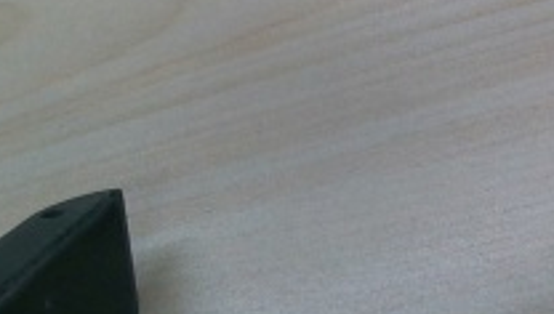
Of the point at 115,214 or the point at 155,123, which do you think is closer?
the point at 115,214

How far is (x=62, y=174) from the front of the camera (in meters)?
0.131

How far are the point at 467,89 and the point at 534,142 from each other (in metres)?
0.020

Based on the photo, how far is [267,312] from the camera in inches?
4.35

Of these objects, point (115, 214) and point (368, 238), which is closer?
point (115, 214)

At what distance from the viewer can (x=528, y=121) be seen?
12.4 cm

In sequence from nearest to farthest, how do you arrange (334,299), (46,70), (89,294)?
(89,294) < (334,299) < (46,70)

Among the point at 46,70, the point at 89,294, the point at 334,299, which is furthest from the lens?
the point at 46,70

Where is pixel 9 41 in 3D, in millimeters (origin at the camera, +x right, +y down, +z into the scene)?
(-64, -28, 150)

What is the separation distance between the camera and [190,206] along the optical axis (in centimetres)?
12.4

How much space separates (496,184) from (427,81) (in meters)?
0.030

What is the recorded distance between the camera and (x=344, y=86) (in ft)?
0.439

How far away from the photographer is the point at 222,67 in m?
0.140

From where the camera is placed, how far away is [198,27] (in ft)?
0.481

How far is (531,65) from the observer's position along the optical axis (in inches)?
5.15

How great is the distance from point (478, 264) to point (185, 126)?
0.230ft

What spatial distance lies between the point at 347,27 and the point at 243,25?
2.6 centimetres

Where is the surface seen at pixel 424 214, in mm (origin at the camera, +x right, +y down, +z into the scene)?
(31, 12, 116)

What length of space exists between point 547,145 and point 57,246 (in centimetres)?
9.8

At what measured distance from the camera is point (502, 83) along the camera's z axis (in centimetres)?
12.9

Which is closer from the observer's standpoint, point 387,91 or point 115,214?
point 115,214

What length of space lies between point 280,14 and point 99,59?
0.045m

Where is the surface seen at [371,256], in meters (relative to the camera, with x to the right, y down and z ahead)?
(0.019, 0.020, 0.113)
